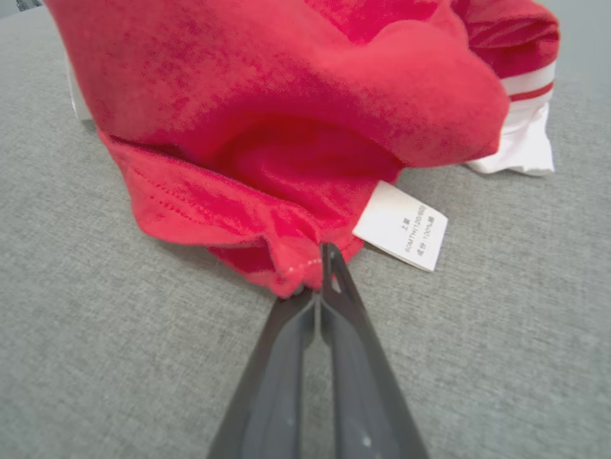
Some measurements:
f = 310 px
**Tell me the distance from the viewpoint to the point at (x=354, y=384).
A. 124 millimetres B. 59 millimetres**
B

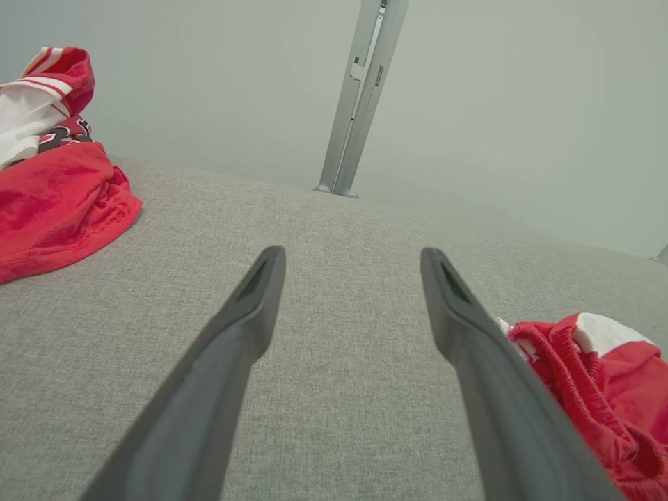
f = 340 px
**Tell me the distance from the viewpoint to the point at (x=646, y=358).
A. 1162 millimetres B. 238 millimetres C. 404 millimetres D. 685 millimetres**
B

